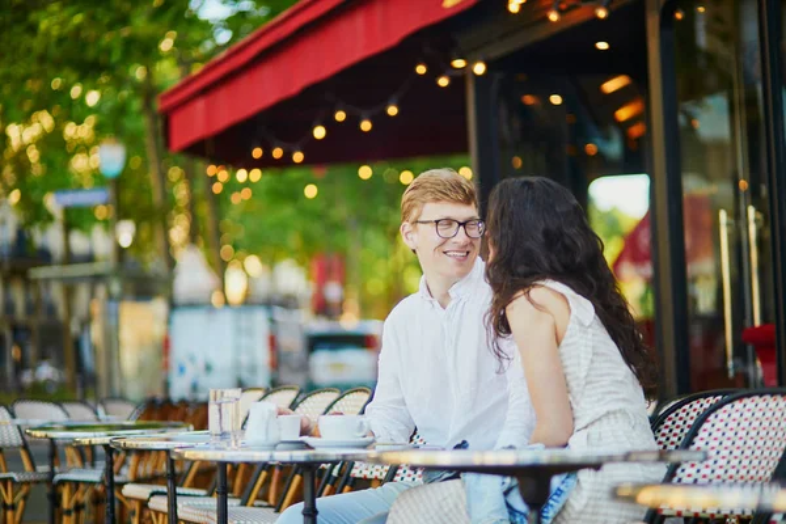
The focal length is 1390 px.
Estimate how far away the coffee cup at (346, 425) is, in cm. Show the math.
Edges: (318, 427), (368, 426)
Physical span ≈ 15.0 cm
Apparent span = sqrt((368 - 318)^2 + (427 - 426)^2) = 50 px
Depth = focal length * physical span / apparent span = 1390 * 15.0 / 50 = 417.0 cm
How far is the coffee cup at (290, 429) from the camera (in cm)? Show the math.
Edges: (289, 414), (289, 441)
Physical span ≈ 8.1 cm
Apparent span = 441 - 414 = 27 px
Depth = focal length * physical span / apparent span = 1390 * 8.1 / 27 = 417.0 cm
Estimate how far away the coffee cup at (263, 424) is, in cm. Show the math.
Edges: (261, 401), (261, 446)
Physical span ≈ 13.4 cm
Apparent span = 446 - 401 = 45 px
Depth = focal length * physical span / apparent span = 1390 * 13.4 / 45 = 413.9 cm
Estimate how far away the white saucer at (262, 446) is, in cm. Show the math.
Edges: (241, 445), (276, 446)
Physical span ≈ 10.6 cm
Apparent span = sqrt((276 - 241)^2 + (446 - 445)^2) = 35 px
Depth = focal length * physical span / apparent span = 1390 * 10.6 / 35 = 421.0 cm
